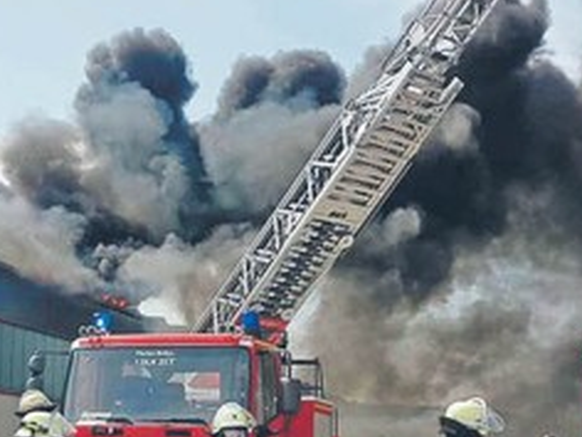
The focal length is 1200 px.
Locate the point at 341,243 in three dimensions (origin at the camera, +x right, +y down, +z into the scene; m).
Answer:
(0.60, 0.29, 14.30)

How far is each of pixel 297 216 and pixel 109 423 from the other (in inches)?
193

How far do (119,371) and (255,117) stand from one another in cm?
1581

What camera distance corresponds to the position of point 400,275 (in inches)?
895

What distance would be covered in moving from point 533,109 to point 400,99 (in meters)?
8.91

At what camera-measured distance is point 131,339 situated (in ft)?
32.8

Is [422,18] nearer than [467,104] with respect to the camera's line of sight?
Yes

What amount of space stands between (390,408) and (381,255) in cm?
653

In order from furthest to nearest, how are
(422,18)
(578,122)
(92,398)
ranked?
1. (578,122)
2. (422,18)
3. (92,398)

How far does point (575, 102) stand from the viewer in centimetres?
2169

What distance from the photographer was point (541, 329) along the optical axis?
85.9 feet

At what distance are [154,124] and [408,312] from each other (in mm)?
7040

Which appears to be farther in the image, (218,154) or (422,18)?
(218,154)

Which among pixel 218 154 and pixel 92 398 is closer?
pixel 92 398

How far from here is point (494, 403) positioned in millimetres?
27640

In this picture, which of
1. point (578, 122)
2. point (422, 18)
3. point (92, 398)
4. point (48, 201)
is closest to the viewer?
point (92, 398)

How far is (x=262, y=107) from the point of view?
84.3 ft

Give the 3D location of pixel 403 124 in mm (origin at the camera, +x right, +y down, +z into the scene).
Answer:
(1277, -1067, 13743)

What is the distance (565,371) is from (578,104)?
7626 millimetres

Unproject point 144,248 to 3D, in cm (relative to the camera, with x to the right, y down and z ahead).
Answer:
(-301, 61, 2460)

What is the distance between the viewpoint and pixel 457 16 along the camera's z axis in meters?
13.6

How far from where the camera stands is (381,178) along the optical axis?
45.8 ft

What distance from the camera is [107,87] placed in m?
27.9
